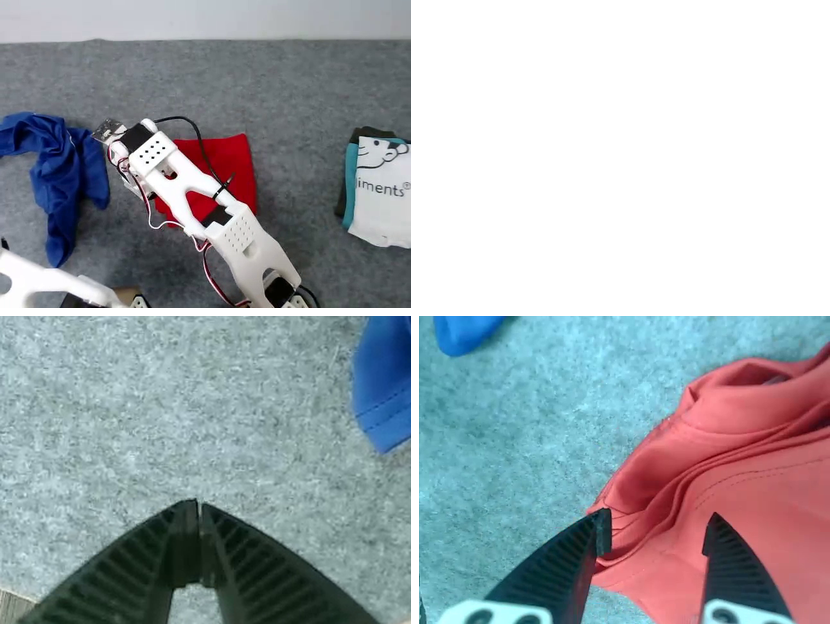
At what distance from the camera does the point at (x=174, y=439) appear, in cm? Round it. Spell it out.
twenty-two centimetres
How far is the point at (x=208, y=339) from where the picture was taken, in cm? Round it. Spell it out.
twenty-one centimetres
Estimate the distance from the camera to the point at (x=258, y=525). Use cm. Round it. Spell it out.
twenty-two centimetres
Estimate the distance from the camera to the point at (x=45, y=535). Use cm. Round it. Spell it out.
twenty-five centimetres
